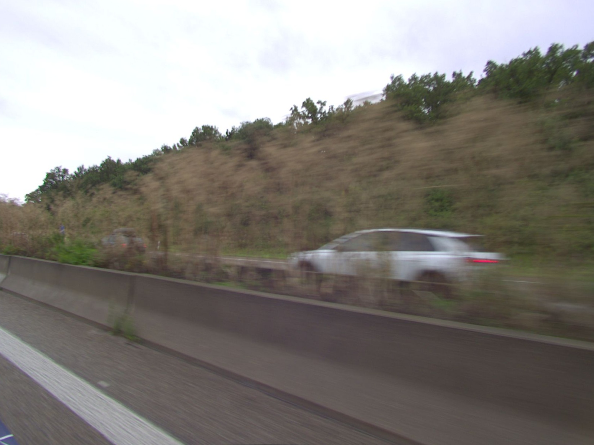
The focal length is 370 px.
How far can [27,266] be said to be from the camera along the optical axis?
25.4 ft

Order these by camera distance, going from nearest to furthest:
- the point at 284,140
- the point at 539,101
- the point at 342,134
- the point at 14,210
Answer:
the point at 539,101 → the point at 342,134 → the point at 284,140 → the point at 14,210

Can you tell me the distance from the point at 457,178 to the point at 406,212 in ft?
1.94

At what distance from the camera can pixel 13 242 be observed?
446 inches

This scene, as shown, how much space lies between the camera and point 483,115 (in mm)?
3005

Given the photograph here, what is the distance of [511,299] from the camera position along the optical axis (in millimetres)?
2832

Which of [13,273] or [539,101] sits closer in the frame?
[539,101]

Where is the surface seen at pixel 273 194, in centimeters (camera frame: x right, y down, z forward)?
(-30, -34, 460)

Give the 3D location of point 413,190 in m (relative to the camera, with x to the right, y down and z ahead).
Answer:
(1.04, -0.28, 3.42)

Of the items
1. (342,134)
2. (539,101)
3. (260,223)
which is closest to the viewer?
(539,101)

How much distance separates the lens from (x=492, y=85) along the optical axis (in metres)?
3.04

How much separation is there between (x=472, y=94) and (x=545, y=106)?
0.63 m

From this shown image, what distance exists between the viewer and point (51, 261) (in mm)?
7361

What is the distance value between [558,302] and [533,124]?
1.24 meters

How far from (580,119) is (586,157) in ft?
0.83

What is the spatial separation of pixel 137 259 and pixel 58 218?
3.50 metres

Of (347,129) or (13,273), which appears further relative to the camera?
(13,273)

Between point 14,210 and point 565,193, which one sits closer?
point 565,193

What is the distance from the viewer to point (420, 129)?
3393 mm

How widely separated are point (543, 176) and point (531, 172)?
0.10m

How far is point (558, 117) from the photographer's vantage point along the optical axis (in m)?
2.59

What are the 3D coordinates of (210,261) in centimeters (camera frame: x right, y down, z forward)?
(-148, 65, 626)

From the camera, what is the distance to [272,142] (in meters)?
4.28
